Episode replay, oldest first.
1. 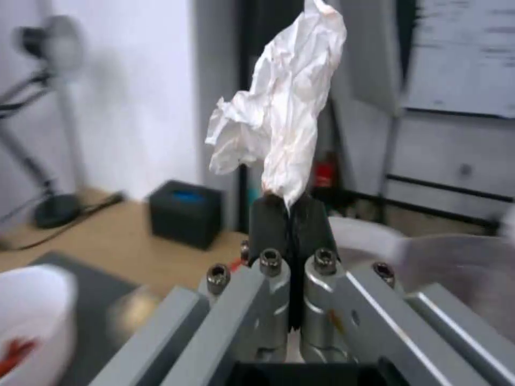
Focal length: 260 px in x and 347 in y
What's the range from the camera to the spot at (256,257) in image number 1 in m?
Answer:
0.098 m
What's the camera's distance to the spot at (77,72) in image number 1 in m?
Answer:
0.717 m
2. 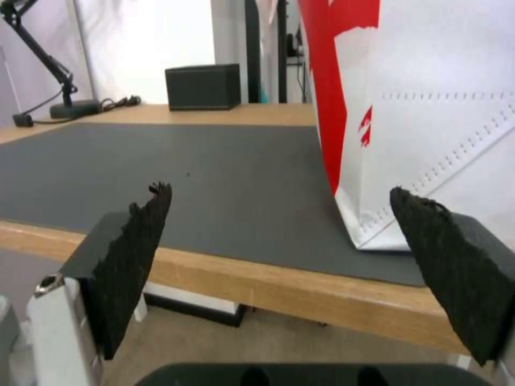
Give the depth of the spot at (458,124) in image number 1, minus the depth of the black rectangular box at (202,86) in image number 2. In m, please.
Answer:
1.921 m
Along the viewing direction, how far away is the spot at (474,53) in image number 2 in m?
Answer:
0.180 m
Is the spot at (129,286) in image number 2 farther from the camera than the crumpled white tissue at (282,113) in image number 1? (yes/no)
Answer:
No
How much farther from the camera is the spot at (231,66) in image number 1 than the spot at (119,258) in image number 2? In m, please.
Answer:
0.804 m
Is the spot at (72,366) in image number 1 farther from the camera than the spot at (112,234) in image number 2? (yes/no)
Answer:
Yes
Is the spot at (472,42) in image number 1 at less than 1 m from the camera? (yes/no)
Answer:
No
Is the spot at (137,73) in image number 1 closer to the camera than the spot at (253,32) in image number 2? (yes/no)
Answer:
Yes
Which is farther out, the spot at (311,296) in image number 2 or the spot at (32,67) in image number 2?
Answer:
The spot at (32,67) in image number 2
